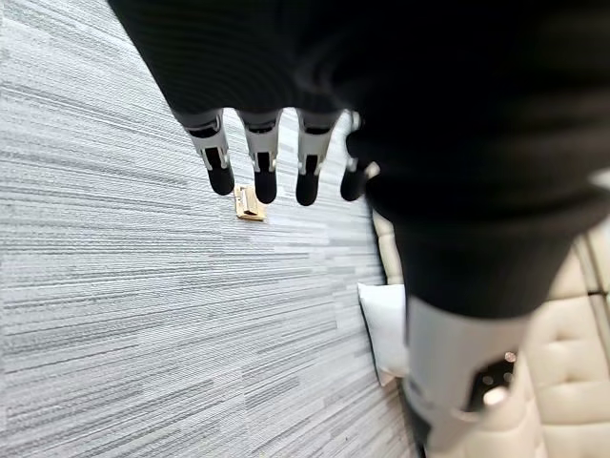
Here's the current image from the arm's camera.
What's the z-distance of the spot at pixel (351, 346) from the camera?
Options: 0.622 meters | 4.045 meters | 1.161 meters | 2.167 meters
1.161 meters
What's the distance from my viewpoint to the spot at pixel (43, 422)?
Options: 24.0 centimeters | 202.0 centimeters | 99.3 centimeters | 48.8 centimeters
48.8 centimeters
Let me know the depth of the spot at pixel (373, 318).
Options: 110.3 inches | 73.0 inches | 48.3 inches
48.3 inches
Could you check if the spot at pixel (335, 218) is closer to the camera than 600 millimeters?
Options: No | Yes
No
